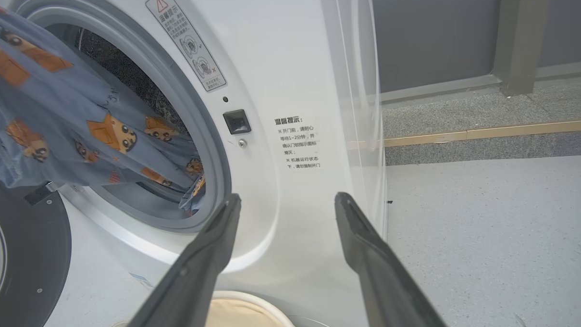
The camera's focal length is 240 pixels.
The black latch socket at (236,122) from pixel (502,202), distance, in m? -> 0.778
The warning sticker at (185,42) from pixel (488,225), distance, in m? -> 0.766
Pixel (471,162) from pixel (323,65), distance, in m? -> 0.882
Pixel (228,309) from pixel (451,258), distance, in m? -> 0.512
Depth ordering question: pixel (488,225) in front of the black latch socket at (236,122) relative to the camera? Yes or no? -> No
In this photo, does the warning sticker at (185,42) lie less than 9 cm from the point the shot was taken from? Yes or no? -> No
